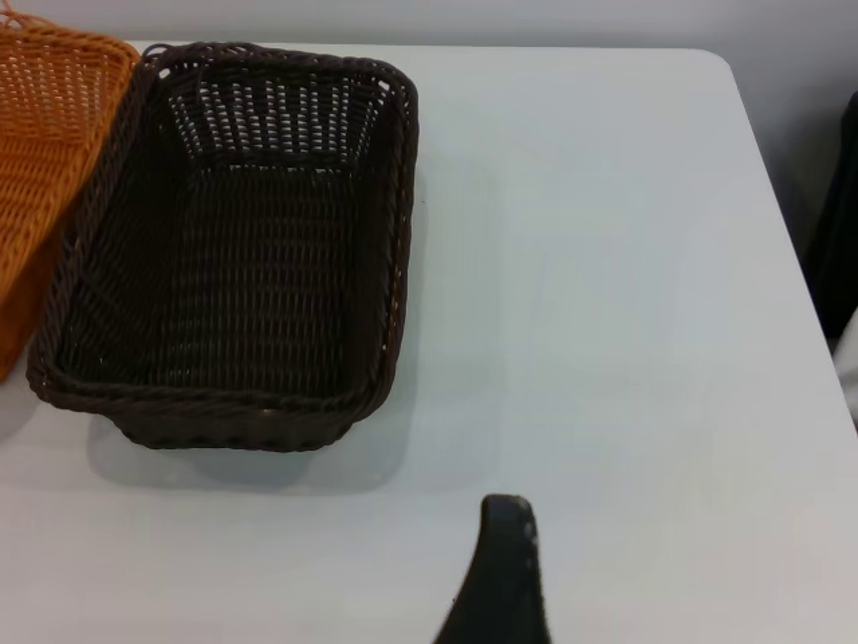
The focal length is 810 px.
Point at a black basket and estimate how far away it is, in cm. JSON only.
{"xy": [228, 254], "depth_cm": 61.2}
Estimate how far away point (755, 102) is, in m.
0.844
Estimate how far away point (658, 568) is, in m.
0.482
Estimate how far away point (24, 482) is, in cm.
51.0
